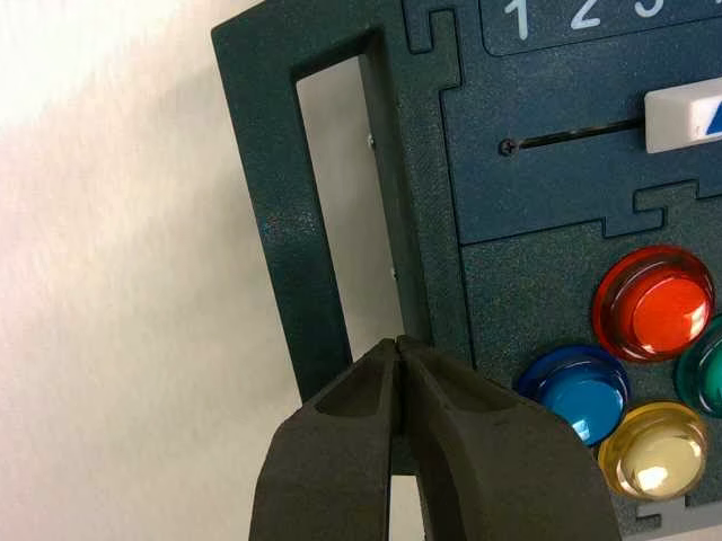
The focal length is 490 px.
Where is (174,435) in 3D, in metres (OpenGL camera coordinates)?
(-0.087, -0.077, -0.226)

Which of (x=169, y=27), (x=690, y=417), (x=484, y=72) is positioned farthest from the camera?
(x=169, y=27)

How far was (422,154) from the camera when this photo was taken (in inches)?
4.49

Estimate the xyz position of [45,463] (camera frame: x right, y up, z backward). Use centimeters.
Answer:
(-14.7, -9.0, -22.6)

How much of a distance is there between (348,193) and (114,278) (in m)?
0.104

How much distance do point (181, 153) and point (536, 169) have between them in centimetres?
13.7

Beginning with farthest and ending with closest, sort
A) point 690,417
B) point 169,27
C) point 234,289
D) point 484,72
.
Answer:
point 234,289 → point 169,27 → point 690,417 → point 484,72

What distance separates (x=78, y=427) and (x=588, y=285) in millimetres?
221

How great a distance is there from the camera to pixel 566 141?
11.4cm

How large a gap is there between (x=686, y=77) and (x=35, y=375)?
0.257m

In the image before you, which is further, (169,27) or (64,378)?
(64,378)

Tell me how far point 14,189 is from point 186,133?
0.235 ft

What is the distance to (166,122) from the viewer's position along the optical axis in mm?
187

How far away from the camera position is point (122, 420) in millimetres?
222

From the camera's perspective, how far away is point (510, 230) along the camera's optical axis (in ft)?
0.392

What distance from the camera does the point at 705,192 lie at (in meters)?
0.120

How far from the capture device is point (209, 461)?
0.760 feet

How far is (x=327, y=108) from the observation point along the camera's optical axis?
188 mm

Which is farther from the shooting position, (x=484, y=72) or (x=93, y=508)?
(x=93, y=508)

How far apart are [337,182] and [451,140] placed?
8.9cm

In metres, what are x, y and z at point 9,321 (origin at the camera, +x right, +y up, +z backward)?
(-0.148, -0.022, -0.205)

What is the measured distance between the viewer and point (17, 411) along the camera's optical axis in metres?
0.217

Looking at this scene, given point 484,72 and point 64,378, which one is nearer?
point 484,72
